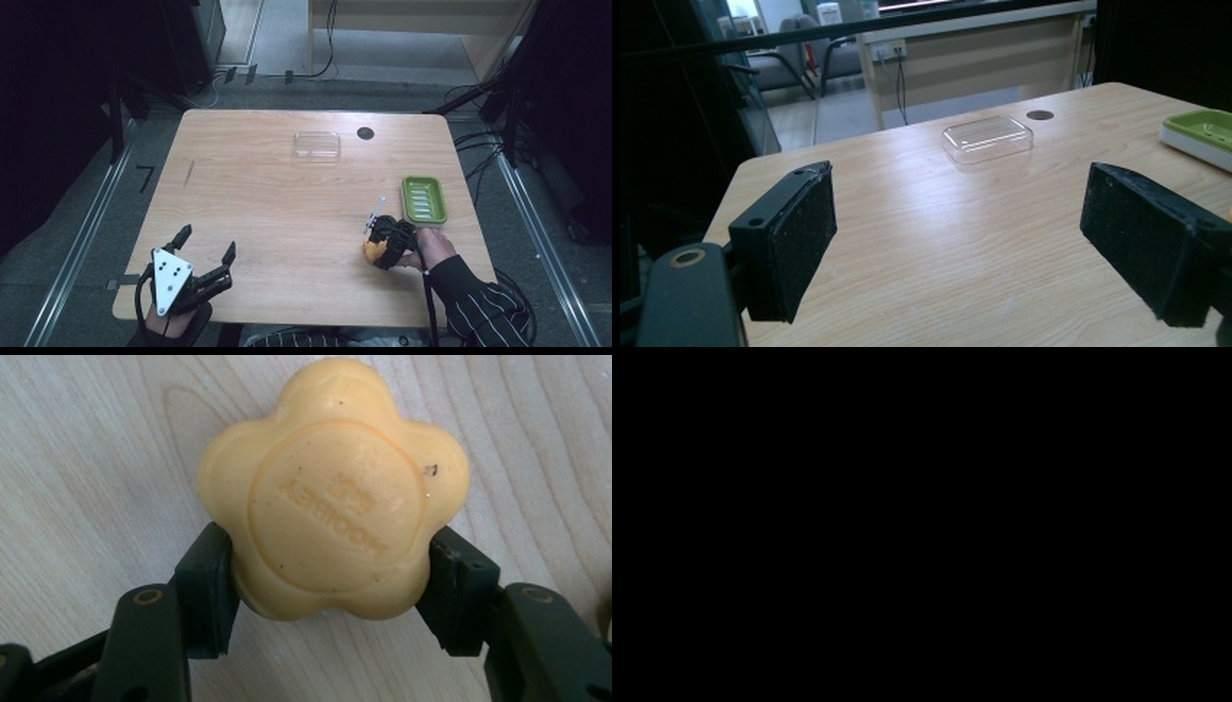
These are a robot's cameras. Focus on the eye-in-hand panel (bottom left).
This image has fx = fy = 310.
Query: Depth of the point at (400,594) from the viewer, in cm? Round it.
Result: 8 centimeters
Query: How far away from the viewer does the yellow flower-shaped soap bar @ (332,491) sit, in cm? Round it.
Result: 7 centimeters
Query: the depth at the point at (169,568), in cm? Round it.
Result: 11 centimeters
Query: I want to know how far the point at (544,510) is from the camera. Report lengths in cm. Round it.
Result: 10 centimeters
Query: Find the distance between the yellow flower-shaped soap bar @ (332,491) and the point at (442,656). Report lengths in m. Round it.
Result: 0.09 meters
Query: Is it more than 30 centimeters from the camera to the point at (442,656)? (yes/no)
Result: no
